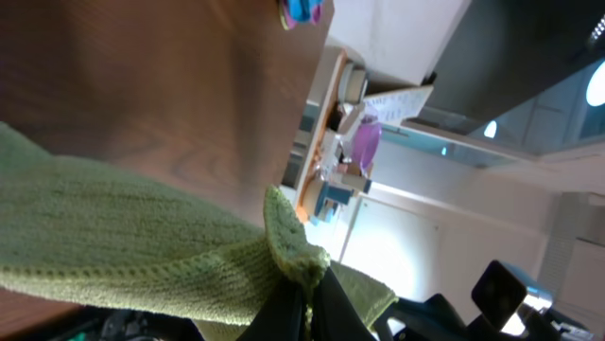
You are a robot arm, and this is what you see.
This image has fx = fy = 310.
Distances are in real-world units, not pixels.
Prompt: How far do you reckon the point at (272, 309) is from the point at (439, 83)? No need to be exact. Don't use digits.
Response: Six feet

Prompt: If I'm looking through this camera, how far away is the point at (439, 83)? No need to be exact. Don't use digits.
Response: Five feet

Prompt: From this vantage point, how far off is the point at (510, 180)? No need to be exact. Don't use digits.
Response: Ten feet

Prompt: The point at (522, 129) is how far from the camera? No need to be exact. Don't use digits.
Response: Six feet

